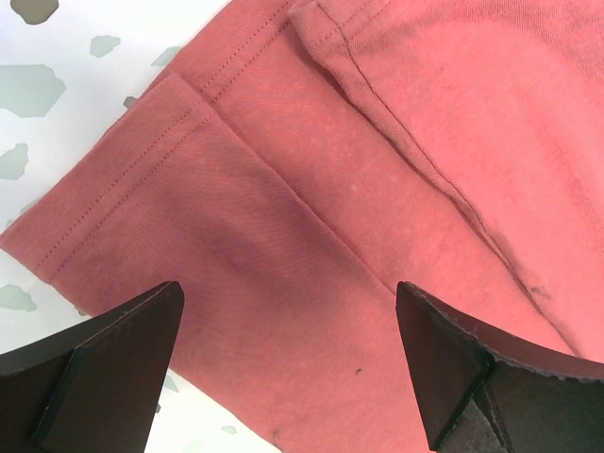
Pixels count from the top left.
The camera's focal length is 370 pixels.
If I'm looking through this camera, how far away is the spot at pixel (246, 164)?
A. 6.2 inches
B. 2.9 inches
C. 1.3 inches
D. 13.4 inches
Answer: A
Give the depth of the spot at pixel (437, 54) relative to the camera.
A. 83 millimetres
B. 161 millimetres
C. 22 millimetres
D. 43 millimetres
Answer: B
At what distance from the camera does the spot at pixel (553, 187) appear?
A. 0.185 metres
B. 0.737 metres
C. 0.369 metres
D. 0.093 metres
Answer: A
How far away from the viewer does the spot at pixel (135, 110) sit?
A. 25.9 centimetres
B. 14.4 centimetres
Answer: B
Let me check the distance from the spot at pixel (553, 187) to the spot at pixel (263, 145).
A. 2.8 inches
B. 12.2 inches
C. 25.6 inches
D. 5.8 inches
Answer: D
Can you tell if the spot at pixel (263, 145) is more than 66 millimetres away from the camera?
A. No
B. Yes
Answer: B
